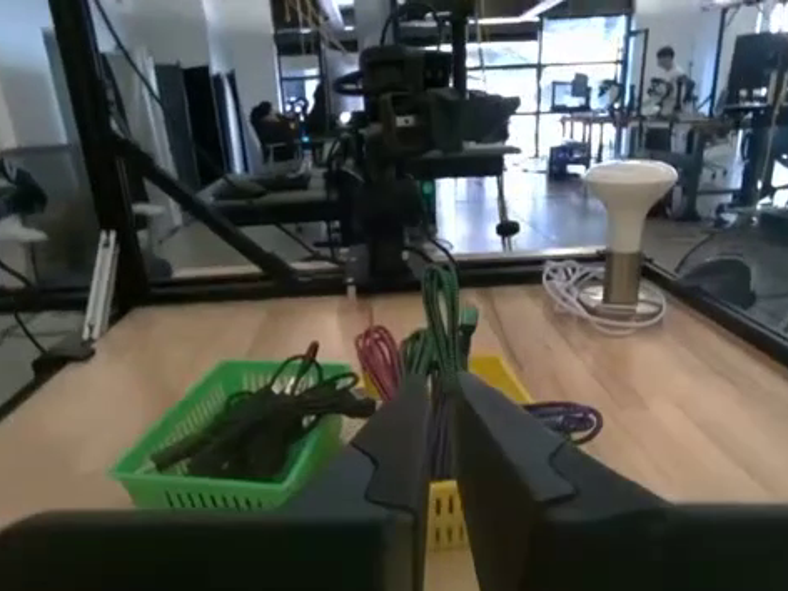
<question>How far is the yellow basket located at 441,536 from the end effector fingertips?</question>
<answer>My estimate: 22.9 cm.</answer>
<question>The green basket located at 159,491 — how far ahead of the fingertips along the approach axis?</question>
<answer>Something like 15.0 cm.</answer>
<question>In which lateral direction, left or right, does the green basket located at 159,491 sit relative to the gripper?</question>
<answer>Looks like left.</answer>
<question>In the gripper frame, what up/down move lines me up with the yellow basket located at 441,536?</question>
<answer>Move the gripper 17.6 cm down.</answer>
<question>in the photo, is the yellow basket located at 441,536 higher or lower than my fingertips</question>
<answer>In the photo, the yellow basket located at 441,536 appears lower than the fingertips.</answer>
